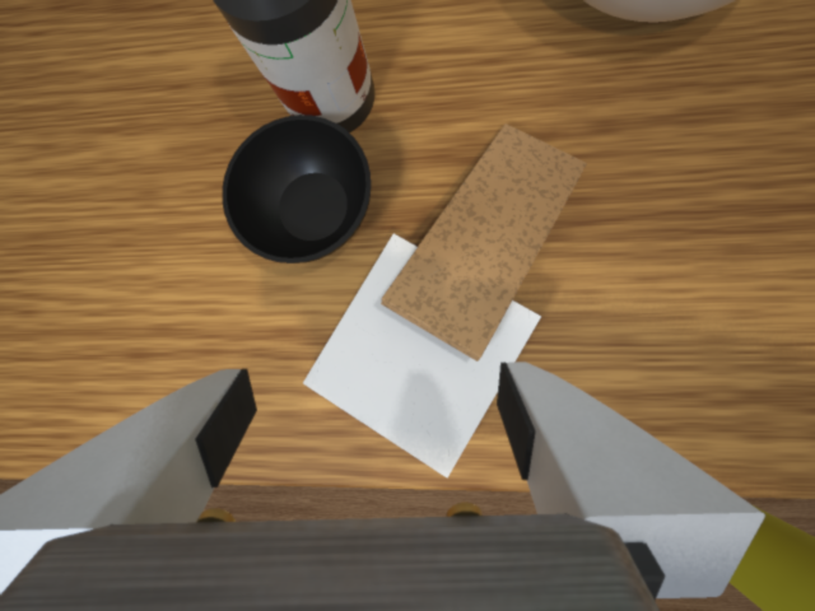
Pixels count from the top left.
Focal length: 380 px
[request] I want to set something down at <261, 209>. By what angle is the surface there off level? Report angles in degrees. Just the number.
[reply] 49
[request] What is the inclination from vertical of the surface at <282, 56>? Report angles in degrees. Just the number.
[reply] 0
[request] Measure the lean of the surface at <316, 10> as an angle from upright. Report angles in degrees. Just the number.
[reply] 0
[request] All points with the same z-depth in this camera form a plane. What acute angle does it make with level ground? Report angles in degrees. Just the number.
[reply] 9
